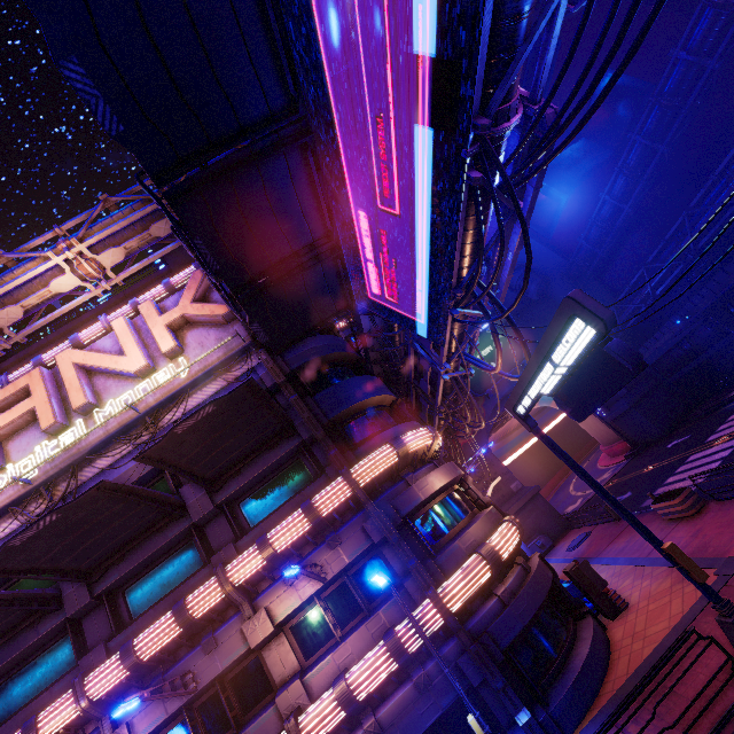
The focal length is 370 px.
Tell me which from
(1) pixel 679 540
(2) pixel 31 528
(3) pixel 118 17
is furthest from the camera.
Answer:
(1) pixel 679 540

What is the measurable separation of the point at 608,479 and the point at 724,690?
107 ft

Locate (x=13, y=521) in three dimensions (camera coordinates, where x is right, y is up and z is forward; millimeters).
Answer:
(-13535, -5901, 14039)

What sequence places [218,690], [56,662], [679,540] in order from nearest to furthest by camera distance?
[218,690] → [56,662] → [679,540]

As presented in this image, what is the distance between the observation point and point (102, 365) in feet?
51.4

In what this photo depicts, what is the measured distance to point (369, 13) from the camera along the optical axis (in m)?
6.52

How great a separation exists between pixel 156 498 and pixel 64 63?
1203 cm

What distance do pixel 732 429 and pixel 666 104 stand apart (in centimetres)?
2127

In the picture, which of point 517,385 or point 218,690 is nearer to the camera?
point 517,385

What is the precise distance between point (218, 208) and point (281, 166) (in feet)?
7.08

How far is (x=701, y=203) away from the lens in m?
24.9

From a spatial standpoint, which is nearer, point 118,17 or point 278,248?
point 118,17

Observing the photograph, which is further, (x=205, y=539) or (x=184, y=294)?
(x=184, y=294)

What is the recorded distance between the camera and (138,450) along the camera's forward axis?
587 inches

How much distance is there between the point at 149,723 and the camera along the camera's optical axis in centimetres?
1125

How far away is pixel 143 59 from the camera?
7316 millimetres

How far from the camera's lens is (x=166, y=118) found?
820cm

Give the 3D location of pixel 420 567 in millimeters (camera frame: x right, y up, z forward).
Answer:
(1740, -6531, 11977)

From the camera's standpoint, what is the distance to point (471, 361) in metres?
15.2

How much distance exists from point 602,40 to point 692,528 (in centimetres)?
1731

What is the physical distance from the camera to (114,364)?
15609mm

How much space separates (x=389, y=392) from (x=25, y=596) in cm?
1492

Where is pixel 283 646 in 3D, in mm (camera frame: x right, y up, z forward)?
(-2731, -9173, 12055)
